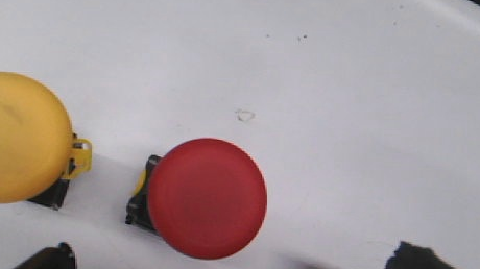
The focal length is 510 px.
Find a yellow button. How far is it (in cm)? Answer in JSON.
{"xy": [0, 135], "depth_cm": 14.7}
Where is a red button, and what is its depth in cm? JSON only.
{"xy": [207, 189], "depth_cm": 16.1}
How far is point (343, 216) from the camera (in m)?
0.254
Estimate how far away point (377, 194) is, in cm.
26.0
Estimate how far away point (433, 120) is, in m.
0.275
